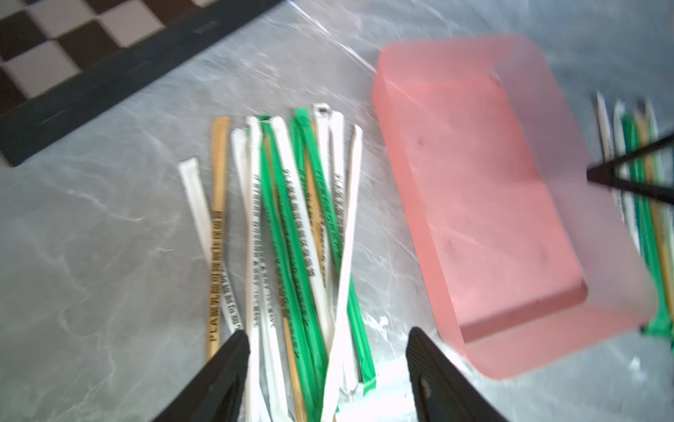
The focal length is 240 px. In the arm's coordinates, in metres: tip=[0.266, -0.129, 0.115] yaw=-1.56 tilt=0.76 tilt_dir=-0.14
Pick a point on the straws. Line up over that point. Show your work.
Straws: at (292, 226)
Where the gripper would land: (314, 311)
Offset right in the image ~ -0.020 m
Offset up in the image ~ 0.065 m
Image right, in the arm's axes = (cos(yaw), sin(yaw)) = (cos(-1.56), sin(-1.56)) = (0.011, -1.000)
Image up, in the arm's axes = (-sin(yaw), cos(yaw)) = (1.000, 0.011)
Move = offset right * image right + offset up * image up = -0.020 * (0.011, -1.000) + 0.065 * (1.000, 0.011) = (0.065, 0.021) m
Target = tip + move = (0.266, -0.129) + (0.065, 0.021) = (0.331, -0.108) m
Length of the move = sqrt(0.065**2 + 0.021**2) = 0.068 m
Lined up before the move (within 0.02 m)? 0.068 >= 0.02, so no
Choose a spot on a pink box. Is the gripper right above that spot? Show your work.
Pink box: at (474, 190)
Where the gripper would land: (314, 311)
Offset right in the image ~ 0.162 m
Offset up in the image ~ 0.104 m
Image right, in the arm's axes = (cos(yaw), sin(yaw)) = (cos(-1.56), sin(-1.56)) = (0.011, -1.000)
Image up, in the arm's axes = (-sin(yaw), cos(yaw)) = (1.000, 0.011)
Move = offset right * image right + offset up * image up = 0.162 * (0.011, -1.000) + 0.104 * (1.000, 0.011) = (0.106, -0.161) m
Target = tip + move = (0.266, -0.129) + (0.106, -0.161) = (0.372, -0.290) m
Length of the move = sqrt(0.106**2 + (-0.161)**2) = 0.193 m
Lined up (within 0.02 m)? 0.193 >= 0.02, so no
